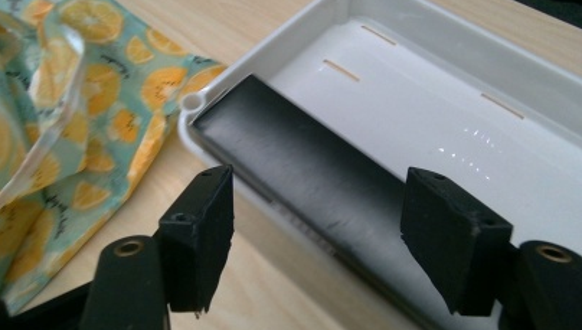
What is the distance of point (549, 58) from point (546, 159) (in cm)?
10.7

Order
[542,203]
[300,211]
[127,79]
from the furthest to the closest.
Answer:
1. [127,79]
2. [542,203]
3. [300,211]

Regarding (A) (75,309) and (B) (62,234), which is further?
(B) (62,234)

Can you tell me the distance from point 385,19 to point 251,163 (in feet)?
0.640

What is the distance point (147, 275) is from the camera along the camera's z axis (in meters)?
0.056

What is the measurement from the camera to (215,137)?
17.4 cm

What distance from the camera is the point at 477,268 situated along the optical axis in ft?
0.227

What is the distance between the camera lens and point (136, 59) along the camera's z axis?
0.828 feet

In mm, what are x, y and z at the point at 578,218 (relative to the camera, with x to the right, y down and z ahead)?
(191, 35, 209)

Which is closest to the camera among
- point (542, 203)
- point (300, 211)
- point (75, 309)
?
point (75, 309)

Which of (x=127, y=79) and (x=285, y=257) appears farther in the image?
(x=127, y=79)

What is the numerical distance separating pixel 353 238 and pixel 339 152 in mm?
46

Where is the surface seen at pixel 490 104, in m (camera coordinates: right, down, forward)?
(0.157, -0.048, 0.247)

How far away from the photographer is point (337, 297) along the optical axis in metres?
0.185

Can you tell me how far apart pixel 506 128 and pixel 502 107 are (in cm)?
2.0

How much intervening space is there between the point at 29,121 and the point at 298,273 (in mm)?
197

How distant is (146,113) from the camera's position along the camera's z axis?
0.773 ft

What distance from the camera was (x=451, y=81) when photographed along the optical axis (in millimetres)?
256

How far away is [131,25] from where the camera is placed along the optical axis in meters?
0.266

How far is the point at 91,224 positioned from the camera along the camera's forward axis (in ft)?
0.632

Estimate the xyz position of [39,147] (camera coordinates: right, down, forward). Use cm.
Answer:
(-13.4, -0.9, 16.4)

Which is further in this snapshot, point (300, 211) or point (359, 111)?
point (359, 111)

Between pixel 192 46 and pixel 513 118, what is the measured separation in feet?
0.879
